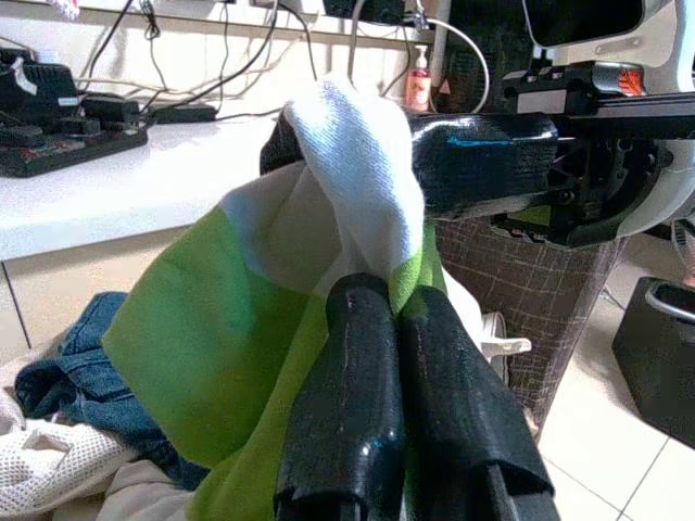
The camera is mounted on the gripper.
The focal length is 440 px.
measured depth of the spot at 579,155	5.6 inches.
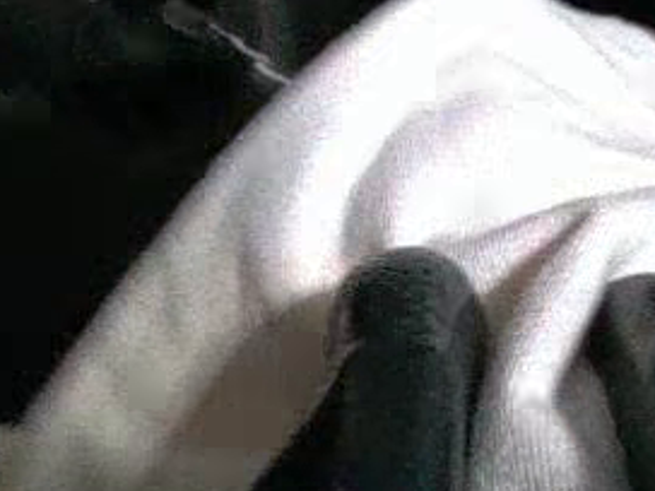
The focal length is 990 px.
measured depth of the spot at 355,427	2.8 inches.
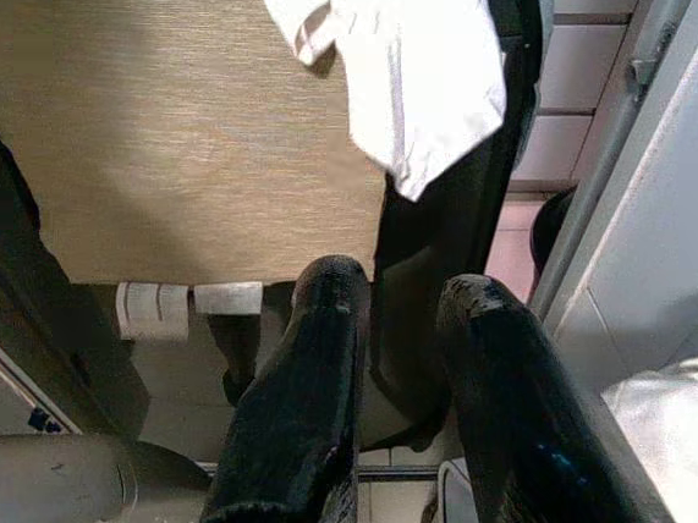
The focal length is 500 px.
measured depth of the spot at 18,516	12.7 inches.
